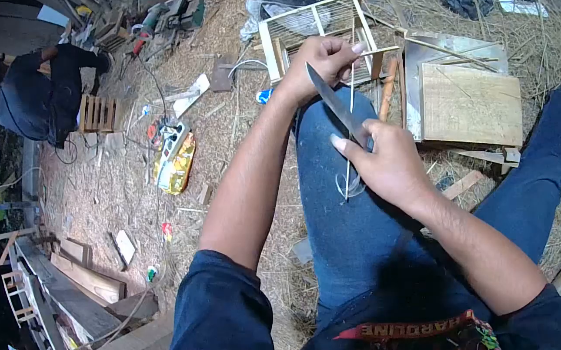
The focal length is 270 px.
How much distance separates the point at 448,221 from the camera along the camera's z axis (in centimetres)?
25.0

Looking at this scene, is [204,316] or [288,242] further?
[288,242]

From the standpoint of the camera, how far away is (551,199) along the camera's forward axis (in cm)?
36.0

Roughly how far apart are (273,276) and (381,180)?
2.521 ft

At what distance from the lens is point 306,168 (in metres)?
0.395

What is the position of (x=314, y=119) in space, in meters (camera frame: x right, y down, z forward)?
(0.045, -0.077, 0.368)

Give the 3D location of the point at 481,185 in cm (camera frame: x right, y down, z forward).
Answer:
(60.9, 2.5, 65.5)

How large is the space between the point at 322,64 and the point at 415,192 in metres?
0.197

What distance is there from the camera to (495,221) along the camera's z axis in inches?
16.67

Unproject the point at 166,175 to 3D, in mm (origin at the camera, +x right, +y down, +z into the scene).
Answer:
(-531, -2, 1162)

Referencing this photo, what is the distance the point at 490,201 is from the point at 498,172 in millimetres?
288

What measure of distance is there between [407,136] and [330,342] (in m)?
0.283

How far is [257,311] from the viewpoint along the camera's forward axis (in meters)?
0.284

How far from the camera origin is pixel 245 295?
0.288m

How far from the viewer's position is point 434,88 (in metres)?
0.533

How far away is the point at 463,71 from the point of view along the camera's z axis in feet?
1.675

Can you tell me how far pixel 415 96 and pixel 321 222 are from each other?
1.403 feet

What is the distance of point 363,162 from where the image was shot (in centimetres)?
30.1

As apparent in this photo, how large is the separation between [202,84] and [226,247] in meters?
0.933
